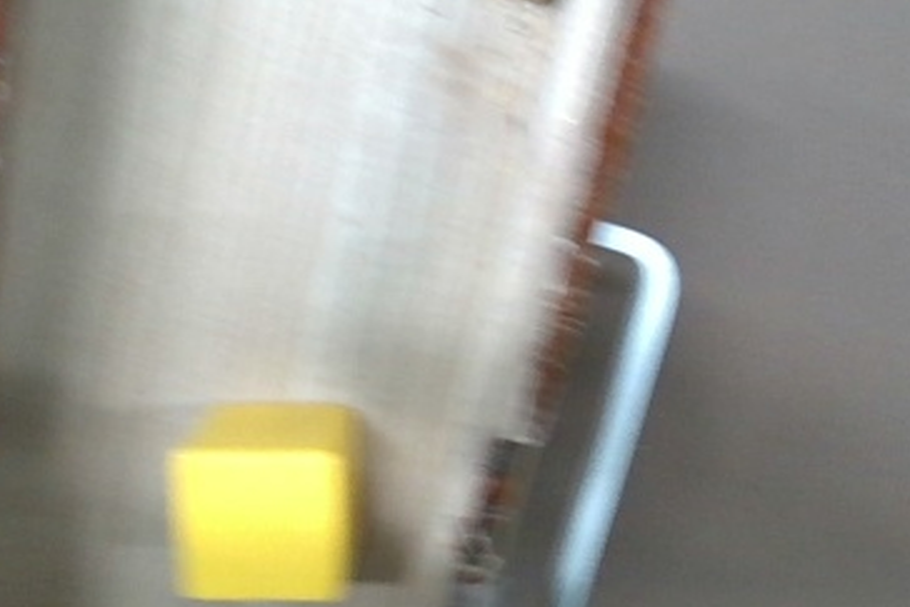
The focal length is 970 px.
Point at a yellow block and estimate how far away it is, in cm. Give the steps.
Pixel: (263, 478)
Edges: (265, 405), (265, 600)
Size in pixels = 600 - 405 = 195 px
True size ≈ 6.2 cm
Distance from the camera = focal length * true size / size in pixels = 970 * 6.2 / 195 = 30.8 cm
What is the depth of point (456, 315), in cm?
32.5
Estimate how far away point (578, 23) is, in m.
0.260
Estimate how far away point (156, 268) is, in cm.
32.7
